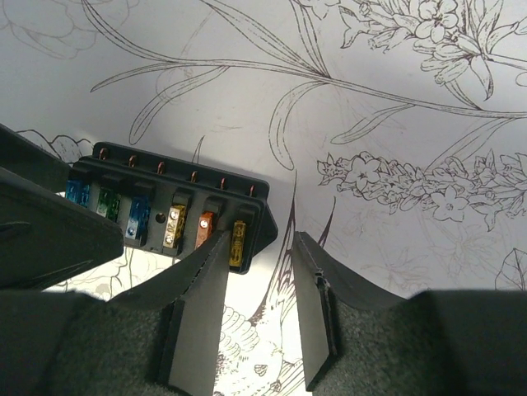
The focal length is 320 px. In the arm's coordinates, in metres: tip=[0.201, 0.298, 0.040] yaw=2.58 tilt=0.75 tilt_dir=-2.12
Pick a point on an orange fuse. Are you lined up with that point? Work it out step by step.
Orange fuse: at (206, 220)
Spot straight below the gripper: (254, 234)
Offset right in the picture ≈ -0.021 m
Offset up in the picture ≈ 0.008 m
Picture right, in the arm's axes = (cos(yaw), sin(yaw)) = (cos(2.58), sin(2.58)) = (-0.846, 0.533)
Picture up, in the arm's axes = (-sin(yaw), cos(yaw)) = (-0.533, -0.846)
Move = offset right × picture right + offset up × picture up = -0.021 × (-0.846, 0.533) + 0.008 × (-0.533, -0.846) = (0.014, -0.018) m
Goal = tip + move = (0.201, 0.298) + (0.014, -0.018) = (0.215, 0.280) m
Distance to move = √(0.014² + (-0.018)²) = 0.023 m
Lined up (within 0.02 m)? 0.023 ≥ 0.02, so no
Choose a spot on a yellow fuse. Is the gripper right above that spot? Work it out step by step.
Yellow fuse: at (239, 233)
Spot straight below the gripper: (254, 234)
Offset right in the picture ≈ -0.007 m
Offset up in the picture ≈ 0.002 m
Picture right, in the arm's axes = (cos(yaw), sin(yaw)) = (cos(2.58), sin(2.58)) = (-0.846, 0.533)
Picture up, in the arm's axes = (-sin(yaw), cos(yaw)) = (-0.533, -0.846)
Move = offset right × picture right + offset up × picture up = -0.007 × (-0.846, 0.533) + 0.002 × (-0.533, -0.846) = (0.005, -0.005) m
Goal = tip + move = (0.201, 0.298) + (0.005, -0.005) = (0.206, 0.293) m
Distance to move = √(0.005² + (-0.005)²) = 0.007 m
Lined up (within 0.02 m)? 0.007 < 0.02, so yes
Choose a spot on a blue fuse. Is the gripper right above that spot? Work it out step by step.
Blue fuse: at (140, 210)
Spot straight below the gripper: (254, 234)
Offset right in the picture ≈ -0.052 m
Offset up in the picture ≈ 0.013 m
Picture right, in the arm's axes = (cos(yaw), sin(yaw)) = (cos(2.58), sin(2.58)) = (-0.846, 0.533)
Picture up, in the arm's axes = (-sin(yaw), cos(yaw)) = (-0.533, -0.846)
Move = offset right × picture right + offset up × picture up = -0.052 × (-0.846, 0.533) + 0.013 × (-0.533, -0.846) = (0.037, -0.039) m
Goal = tip + move = (0.201, 0.298) + (0.037, -0.039) = (0.238, 0.259) m
Distance to move = √(0.037² + (-0.039)²) = 0.054 m
Lined up (within 0.02 m)? 0.054 ≥ 0.02, so no
